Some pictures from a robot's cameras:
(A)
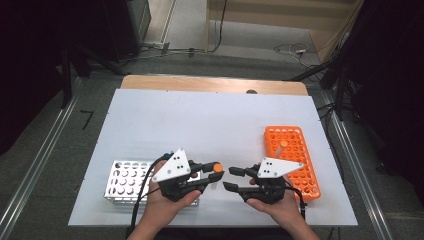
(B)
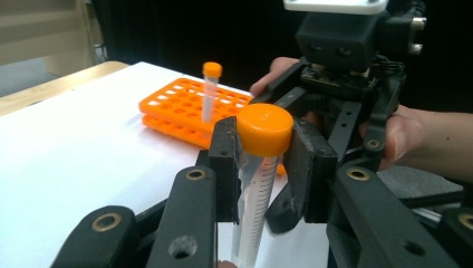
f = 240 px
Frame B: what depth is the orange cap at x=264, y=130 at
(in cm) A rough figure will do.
9
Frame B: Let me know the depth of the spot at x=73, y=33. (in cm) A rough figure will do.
154
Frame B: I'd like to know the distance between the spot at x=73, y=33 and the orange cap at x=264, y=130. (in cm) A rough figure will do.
192
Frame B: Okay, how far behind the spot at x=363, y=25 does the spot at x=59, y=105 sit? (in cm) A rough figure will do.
28
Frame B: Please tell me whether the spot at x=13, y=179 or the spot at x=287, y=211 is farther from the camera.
spot at x=13, y=179
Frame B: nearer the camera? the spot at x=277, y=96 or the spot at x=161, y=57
spot at x=277, y=96
